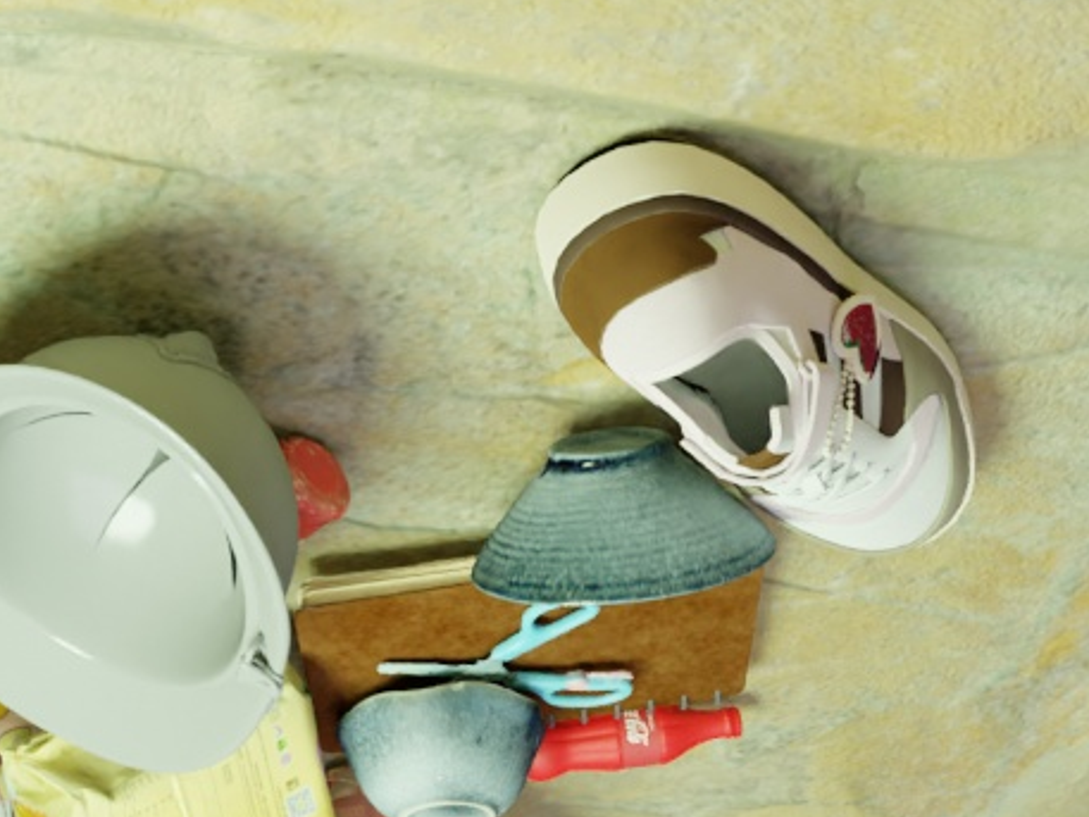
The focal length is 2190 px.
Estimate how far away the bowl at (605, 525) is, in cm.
98.0
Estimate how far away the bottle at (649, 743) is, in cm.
118.5
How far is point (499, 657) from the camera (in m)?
1.07
